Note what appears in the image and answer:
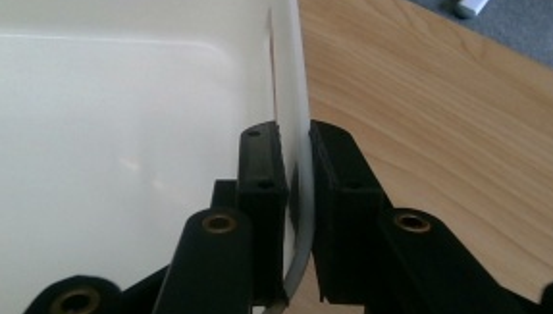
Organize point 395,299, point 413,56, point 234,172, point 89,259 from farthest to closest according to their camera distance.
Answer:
point 413,56 → point 234,172 → point 89,259 → point 395,299

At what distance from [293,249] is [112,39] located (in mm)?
196

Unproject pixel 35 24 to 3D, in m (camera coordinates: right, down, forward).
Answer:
(-0.136, -0.075, 0.224)

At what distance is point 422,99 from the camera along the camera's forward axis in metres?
0.24

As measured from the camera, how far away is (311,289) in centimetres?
17.5

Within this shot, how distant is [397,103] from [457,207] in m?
0.07

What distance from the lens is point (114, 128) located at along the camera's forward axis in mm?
201

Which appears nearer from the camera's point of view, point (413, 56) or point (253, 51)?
point (253, 51)

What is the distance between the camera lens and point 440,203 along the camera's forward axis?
0.21 m

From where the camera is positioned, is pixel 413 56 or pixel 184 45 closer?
pixel 184 45

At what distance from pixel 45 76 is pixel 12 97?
0.065 ft

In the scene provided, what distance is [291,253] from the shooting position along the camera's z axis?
8.7cm

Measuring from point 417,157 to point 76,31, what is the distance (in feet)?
0.66

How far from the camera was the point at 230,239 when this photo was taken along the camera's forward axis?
67 millimetres

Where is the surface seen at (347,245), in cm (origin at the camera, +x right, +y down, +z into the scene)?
(1.3, 1.6, 7.8)

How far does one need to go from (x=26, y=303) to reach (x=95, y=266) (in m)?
0.03

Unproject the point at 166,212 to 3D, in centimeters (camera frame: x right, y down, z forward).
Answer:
(-4.8, 2.4, 18.1)

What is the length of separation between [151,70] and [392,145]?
13.5 centimetres

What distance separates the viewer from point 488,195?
214 mm

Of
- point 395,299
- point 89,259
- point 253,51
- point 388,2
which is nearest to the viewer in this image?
point 395,299

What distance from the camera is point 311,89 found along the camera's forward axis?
0.780 ft

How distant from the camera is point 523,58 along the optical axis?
277 millimetres

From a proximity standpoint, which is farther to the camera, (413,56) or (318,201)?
(413,56)
